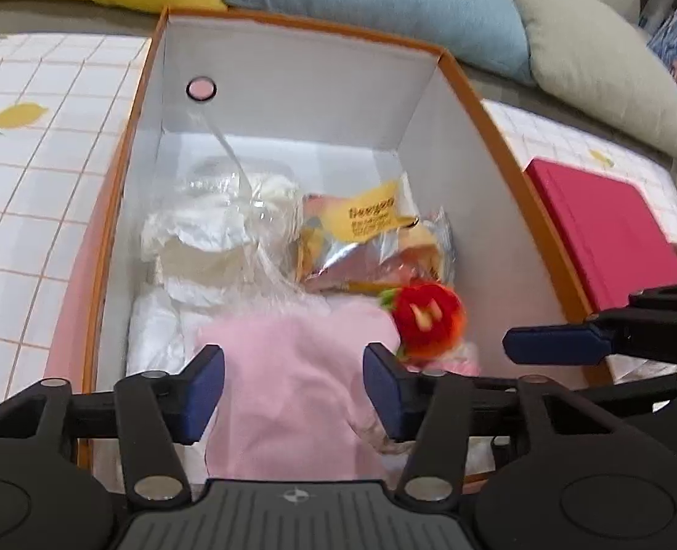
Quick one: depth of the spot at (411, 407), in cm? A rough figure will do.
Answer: Maybe 10 centimeters.
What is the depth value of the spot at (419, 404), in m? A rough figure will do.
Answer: About 0.10 meters.
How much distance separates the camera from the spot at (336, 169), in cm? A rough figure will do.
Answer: It's roughly 37 centimeters from the lens.
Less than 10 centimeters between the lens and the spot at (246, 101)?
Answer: No
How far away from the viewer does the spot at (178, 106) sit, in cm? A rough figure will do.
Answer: Depth: 32 centimeters.
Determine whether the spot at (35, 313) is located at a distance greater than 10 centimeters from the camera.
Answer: Yes
